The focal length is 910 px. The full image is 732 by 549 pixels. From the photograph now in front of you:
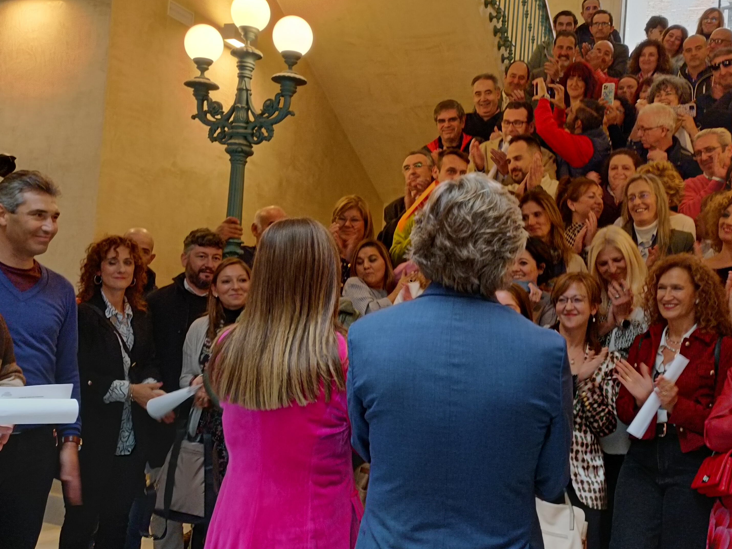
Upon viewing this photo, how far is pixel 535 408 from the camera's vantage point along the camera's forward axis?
1.86 metres

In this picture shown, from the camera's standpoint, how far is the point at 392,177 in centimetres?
983

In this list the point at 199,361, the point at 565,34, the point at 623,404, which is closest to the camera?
the point at 623,404

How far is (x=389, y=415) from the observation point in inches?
74.8

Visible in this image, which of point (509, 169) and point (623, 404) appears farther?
point (509, 169)

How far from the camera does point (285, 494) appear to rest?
2.34 m

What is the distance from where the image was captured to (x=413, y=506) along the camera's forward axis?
73.9 inches

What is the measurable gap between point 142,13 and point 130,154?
1.09 meters

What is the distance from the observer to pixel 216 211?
790 centimetres

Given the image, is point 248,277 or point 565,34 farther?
point 565,34

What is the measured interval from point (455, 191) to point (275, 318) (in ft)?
2.22

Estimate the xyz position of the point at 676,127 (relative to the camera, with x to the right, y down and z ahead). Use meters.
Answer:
(2.17, -1.03, 6.29)

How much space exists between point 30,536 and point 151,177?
4.32m

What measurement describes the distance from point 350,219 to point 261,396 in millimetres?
3131

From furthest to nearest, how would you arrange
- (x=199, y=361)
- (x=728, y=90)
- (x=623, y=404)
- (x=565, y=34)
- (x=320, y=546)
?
1. (x=565, y=34)
2. (x=728, y=90)
3. (x=199, y=361)
4. (x=623, y=404)
5. (x=320, y=546)

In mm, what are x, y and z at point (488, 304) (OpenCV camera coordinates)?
(260, 64, 1919)

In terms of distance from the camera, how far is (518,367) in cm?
185

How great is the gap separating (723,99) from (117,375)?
472 cm

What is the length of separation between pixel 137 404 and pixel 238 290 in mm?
694

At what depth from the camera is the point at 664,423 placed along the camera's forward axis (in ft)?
10.6

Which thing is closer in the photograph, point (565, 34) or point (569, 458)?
point (569, 458)

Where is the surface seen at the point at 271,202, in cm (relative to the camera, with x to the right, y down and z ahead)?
(-88, -67, 848)

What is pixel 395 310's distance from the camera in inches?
76.8
